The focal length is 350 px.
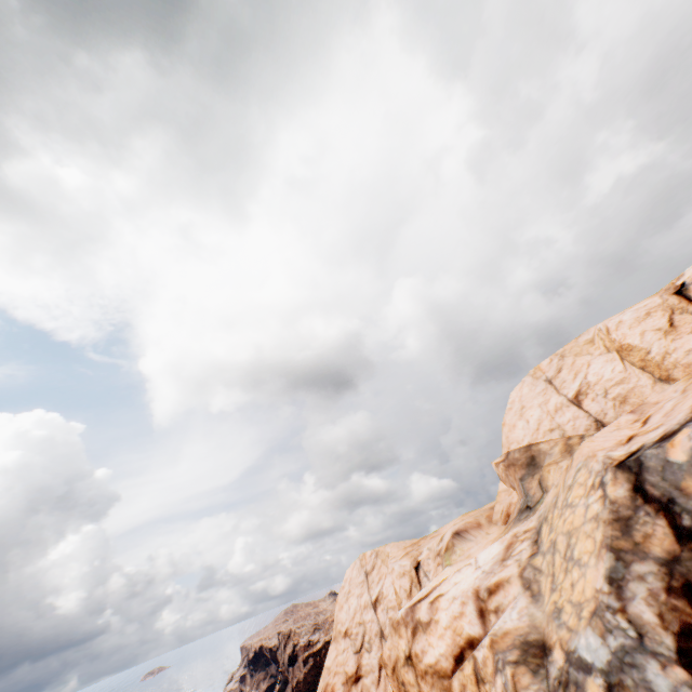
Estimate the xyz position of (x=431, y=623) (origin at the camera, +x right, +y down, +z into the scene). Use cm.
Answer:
(443, 1428, 1781)

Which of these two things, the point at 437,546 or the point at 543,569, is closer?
the point at 543,569

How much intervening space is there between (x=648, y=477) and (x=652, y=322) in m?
21.0

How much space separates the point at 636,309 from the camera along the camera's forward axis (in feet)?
93.1

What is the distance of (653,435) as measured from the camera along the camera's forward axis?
1292 centimetres

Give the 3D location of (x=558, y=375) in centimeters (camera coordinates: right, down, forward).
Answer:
(2326, 325, 3788)

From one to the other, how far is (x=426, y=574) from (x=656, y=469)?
34.6 m

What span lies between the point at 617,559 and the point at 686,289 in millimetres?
23937

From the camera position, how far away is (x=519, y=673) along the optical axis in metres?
12.6

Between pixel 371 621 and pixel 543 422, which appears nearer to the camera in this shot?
pixel 543 422

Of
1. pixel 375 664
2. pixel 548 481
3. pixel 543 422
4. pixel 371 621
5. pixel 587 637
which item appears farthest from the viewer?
pixel 371 621

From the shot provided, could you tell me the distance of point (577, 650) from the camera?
11117 mm

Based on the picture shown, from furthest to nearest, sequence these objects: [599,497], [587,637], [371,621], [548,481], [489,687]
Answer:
[371,621]
[548,481]
[489,687]
[599,497]
[587,637]

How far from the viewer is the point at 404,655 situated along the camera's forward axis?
61.2ft

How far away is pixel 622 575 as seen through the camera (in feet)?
36.2

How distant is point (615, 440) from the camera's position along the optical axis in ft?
47.8

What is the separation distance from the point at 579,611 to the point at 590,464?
5.36 m

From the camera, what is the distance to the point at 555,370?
127 ft

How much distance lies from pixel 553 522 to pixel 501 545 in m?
3.93

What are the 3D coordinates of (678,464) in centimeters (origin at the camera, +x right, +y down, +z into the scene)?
(1088, 387, 1132)

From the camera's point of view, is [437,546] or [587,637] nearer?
[587,637]

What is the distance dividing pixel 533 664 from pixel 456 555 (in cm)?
2448

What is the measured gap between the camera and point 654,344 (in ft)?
86.9
